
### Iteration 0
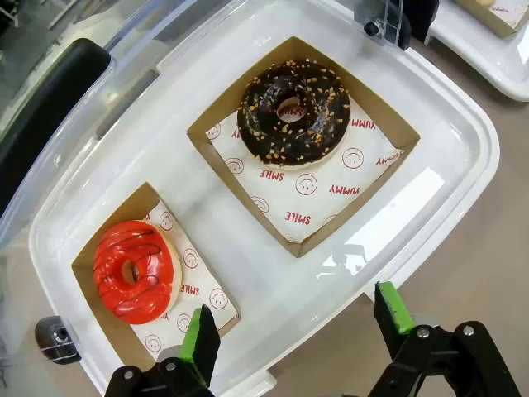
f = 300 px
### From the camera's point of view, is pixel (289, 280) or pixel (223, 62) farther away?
pixel (223, 62)

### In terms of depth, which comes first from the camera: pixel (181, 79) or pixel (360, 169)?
pixel (360, 169)

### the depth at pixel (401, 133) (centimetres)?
roughly 22.9 centimeters

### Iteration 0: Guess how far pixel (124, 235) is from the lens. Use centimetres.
roughly 23.9 centimeters


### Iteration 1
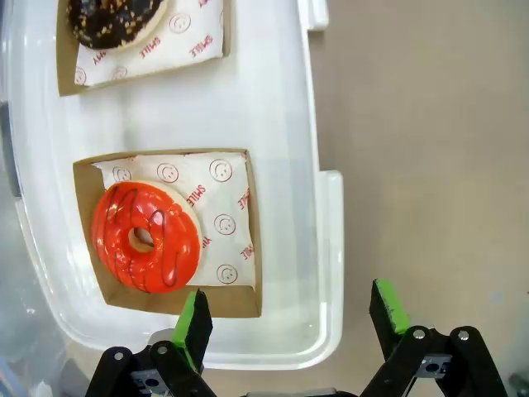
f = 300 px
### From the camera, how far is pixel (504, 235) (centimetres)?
roughly 24.4 centimeters


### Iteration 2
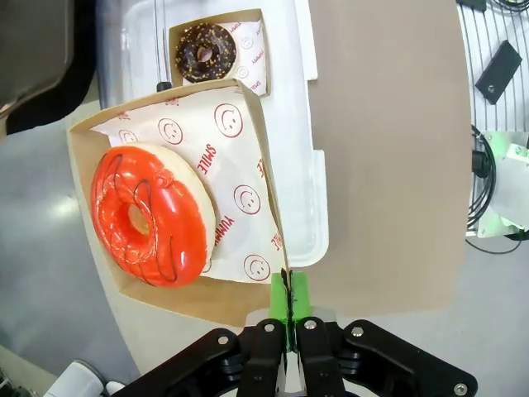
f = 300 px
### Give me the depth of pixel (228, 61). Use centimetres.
roughly 37.5 centimeters

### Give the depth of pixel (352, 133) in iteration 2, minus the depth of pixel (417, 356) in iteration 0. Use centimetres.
35.0 centimeters


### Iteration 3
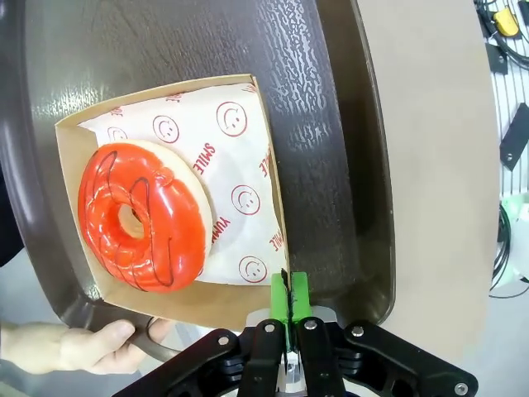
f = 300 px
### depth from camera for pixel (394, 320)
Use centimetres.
roughly 47.3 centimeters


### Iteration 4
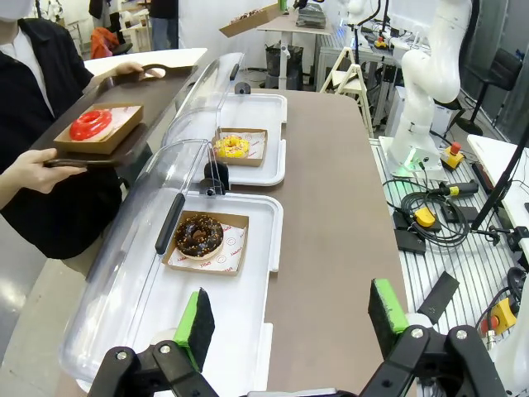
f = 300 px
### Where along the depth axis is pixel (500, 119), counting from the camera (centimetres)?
roughly 249.7 centimeters

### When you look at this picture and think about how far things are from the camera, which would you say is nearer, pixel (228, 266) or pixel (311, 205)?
pixel (228, 266)

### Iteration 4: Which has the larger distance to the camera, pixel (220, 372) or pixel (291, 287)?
pixel (291, 287)

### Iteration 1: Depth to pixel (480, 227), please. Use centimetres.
roughly 23.9 centimeters

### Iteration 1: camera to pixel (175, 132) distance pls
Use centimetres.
roughly 19.0 centimeters

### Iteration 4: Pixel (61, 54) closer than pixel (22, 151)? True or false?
false

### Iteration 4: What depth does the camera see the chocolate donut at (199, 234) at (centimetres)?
roughly 55.8 centimeters

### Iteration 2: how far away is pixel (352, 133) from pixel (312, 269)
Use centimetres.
roughly 22.4 centimeters

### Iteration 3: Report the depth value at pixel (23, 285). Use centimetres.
roughly 137.0 centimeters

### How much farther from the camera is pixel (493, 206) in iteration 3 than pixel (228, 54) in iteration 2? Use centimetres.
5.6 centimeters

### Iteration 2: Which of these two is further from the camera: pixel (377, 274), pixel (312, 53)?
pixel (377, 274)

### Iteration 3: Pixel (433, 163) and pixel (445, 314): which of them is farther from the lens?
pixel (445, 314)

